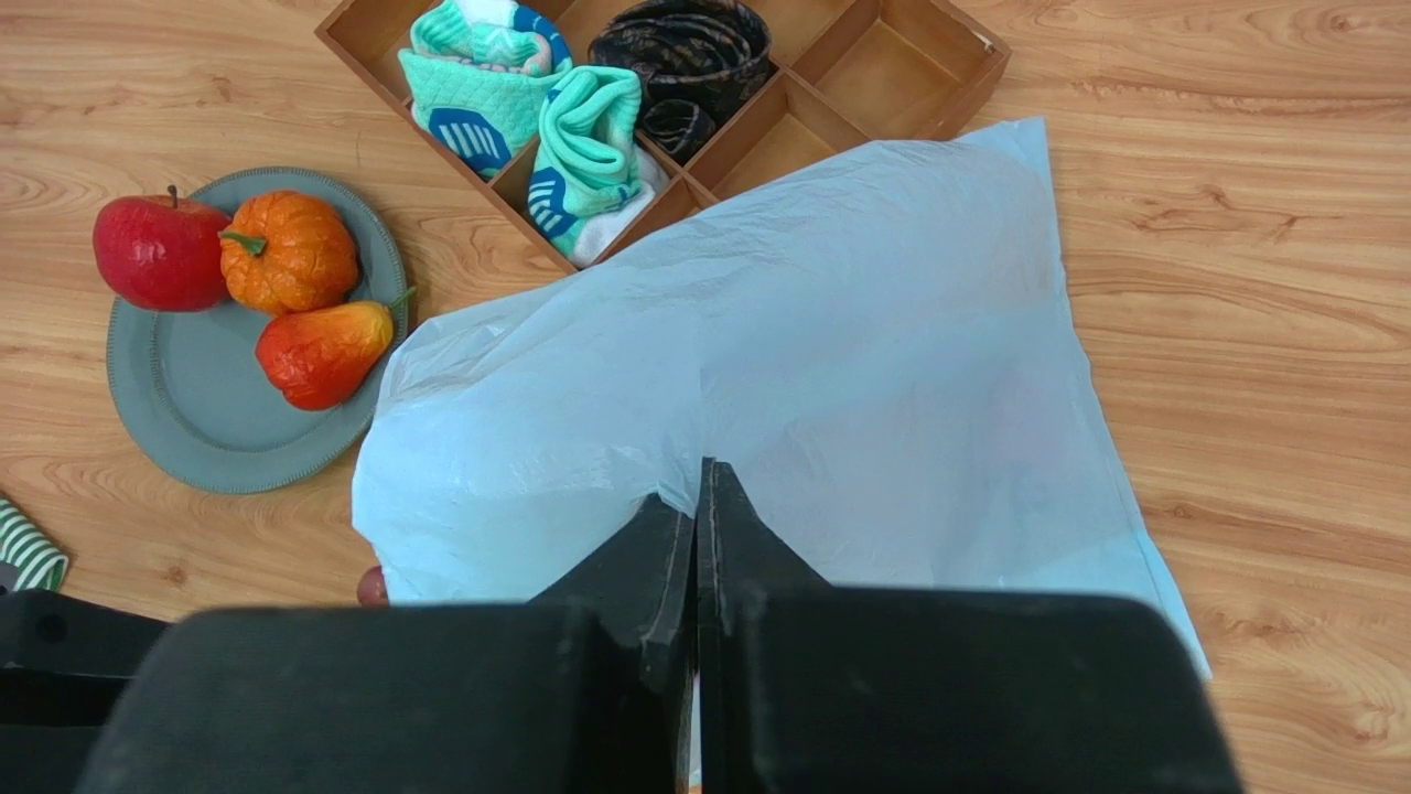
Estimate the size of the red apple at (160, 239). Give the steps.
Real span ≈ 7.0 cm
Endpoints: (159, 310), (161, 196)
Span in the image = √((161 - 159)² + (310 - 196)²) = 114 px
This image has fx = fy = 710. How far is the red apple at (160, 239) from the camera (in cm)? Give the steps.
Distance = focal length · real span / span in the image = 710 · 7.0 / 114 = 43.6 cm
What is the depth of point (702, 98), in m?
0.40
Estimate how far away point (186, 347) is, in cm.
48.5
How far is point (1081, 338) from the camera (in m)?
0.41
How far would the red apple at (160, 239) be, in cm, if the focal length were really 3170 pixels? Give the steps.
Distance = focal length · real span / span in the image = 3170 · 7.0 / 114 = 194.6 cm
